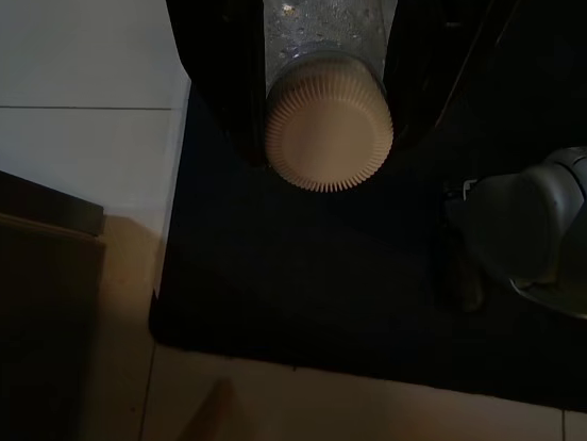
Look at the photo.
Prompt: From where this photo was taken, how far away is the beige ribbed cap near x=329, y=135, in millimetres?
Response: Roughly 80 millimetres.

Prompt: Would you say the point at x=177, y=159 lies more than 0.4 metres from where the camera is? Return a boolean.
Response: True

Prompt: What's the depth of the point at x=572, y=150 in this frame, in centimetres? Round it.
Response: Roughly 25 centimetres.

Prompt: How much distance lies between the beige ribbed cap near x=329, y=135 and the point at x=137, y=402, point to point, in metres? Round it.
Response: Roughly 0.61 metres.

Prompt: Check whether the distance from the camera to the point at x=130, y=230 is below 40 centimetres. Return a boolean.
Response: False

